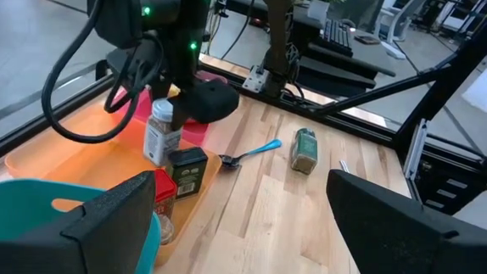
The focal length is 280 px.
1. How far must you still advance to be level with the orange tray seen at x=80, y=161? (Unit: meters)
Roughly 0.321 m ahead of the tips.
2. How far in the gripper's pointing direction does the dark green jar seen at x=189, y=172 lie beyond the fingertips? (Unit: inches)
The dark green jar seen at x=189, y=172: 10.8 in.
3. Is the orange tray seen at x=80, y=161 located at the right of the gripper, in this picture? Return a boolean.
False
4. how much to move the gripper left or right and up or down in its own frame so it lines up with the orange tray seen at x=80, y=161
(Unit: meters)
The in-plane displacement from the gripper axis to the orange tray seen at x=80, y=161 amounts to 0.244 m left and 0.148 m down.
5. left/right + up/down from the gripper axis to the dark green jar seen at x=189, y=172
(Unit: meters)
It's 0.054 m left and 0.143 m down in the gripper's frame.
